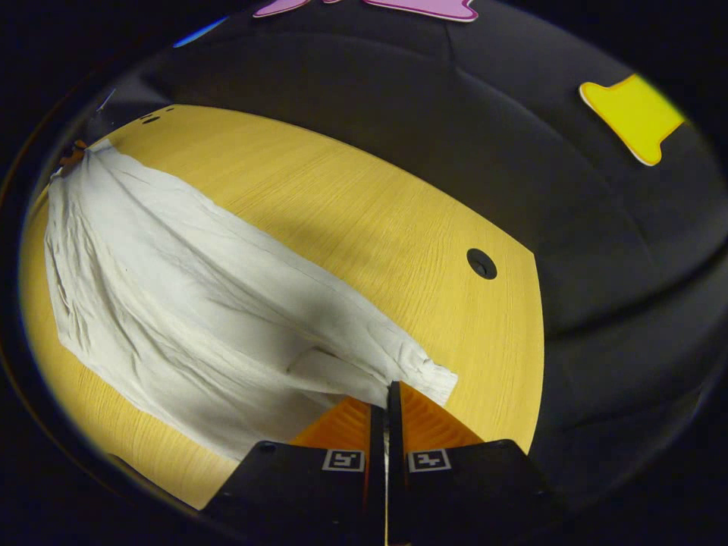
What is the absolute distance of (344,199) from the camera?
0.899 ft

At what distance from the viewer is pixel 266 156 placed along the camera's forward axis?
0.902 feet

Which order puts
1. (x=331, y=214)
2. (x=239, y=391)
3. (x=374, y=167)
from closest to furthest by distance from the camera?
1. (x=239, y=391)
2. (x=331, y=214)
3. (x=374, y=167)

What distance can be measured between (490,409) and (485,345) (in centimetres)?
7.8

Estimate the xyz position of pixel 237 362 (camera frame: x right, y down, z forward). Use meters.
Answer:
(-0.082, 0.063, 0.131)

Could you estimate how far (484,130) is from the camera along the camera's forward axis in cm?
25.3

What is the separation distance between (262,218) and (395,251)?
0.14 metres

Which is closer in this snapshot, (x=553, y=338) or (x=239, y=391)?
(x=239, y=391)

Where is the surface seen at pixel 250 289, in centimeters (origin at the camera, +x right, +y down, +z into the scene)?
(-8.2, 1.3, 16.1)

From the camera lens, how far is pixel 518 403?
0.19 meters

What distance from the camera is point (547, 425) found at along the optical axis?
1.022 ft

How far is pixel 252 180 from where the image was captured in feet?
0.79

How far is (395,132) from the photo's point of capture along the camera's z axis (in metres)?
0.32

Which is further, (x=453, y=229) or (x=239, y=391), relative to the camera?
(x=453, y=229)

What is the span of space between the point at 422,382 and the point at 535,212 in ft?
1.17

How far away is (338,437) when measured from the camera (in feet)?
0.26

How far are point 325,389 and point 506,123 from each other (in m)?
0.39

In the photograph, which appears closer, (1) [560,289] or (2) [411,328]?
(2) [411,328]

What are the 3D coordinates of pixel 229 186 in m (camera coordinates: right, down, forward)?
(-0.149, -0.108, 0.222)

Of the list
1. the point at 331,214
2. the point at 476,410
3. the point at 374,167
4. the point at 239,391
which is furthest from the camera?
the point at 374,167

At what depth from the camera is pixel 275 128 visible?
1.082 ft

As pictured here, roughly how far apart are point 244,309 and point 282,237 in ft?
0.28

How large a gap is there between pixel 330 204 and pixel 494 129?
254 mm
